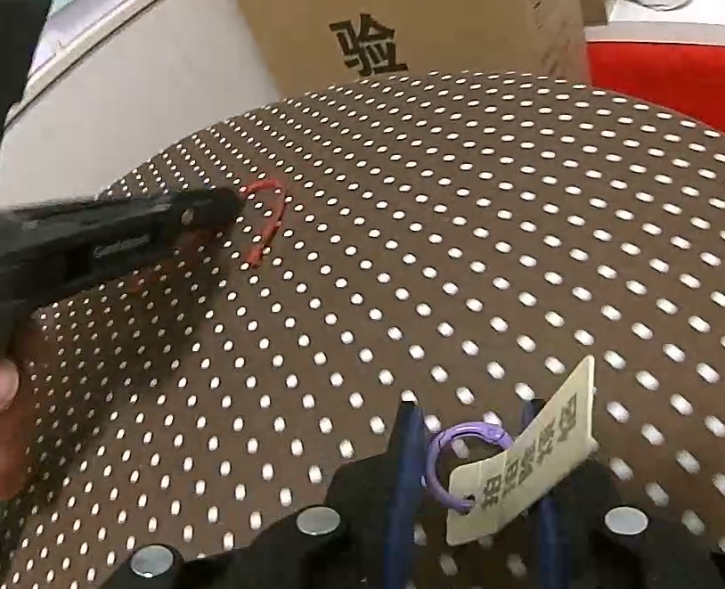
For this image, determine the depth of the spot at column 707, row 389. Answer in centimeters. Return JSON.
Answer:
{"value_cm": 12.1}
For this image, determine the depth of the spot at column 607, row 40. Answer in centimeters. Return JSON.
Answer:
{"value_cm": 88.2}
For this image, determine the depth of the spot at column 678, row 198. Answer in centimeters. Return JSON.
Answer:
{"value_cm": 16.4}
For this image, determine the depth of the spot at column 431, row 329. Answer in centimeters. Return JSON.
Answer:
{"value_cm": 17.2}
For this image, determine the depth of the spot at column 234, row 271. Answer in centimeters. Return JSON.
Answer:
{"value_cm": 23.5}
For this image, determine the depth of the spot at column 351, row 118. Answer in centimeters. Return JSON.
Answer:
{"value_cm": 28.5}
